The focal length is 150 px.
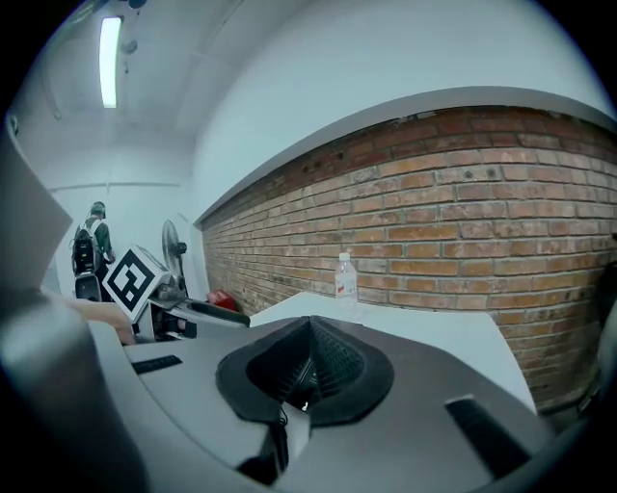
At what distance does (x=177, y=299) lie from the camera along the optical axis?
6.17 inches

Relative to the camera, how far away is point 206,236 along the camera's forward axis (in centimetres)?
198.0

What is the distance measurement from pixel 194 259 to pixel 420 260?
9.578 ft

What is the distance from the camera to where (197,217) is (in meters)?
1.758

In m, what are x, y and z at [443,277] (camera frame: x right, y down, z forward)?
(0.439, 0.105, 0.370)

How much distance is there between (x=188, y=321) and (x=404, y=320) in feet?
1.794

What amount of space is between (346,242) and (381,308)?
11.63 inches

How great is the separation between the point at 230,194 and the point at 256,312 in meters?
1.018

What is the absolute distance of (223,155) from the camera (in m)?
1.036

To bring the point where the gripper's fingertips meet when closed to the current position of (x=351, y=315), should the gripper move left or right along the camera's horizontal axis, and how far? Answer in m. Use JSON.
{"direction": "right", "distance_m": 0.143}

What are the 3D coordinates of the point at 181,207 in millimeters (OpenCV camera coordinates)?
(-2185, -655, 1989)

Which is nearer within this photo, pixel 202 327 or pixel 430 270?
pixel 202 327

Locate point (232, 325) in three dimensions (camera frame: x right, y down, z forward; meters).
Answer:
(-0.094, 0.099, 0.154)

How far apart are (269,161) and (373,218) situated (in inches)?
22.06

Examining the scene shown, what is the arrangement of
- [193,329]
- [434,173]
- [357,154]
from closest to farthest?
[193,329]
[434,173]
[357,154]

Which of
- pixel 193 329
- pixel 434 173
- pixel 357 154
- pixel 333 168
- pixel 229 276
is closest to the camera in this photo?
pixel 193 329

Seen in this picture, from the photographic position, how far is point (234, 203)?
121.9 centimetres

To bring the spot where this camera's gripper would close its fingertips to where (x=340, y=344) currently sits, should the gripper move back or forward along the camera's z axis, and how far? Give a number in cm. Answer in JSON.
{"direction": "back", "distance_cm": 4.1}

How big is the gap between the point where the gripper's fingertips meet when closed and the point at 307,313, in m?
0.476

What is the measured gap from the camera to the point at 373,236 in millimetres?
515

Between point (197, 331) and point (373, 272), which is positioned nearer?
point (197, 331)

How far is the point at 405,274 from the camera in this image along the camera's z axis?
453 millimetres

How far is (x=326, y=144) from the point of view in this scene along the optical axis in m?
0.594

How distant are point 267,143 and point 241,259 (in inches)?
37.29

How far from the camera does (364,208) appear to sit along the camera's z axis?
20.74 inches

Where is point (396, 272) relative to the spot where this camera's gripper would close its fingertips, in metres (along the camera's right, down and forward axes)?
(0.319, 0.042, 0.365)

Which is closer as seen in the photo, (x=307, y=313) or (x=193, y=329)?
(x=193, y=329)
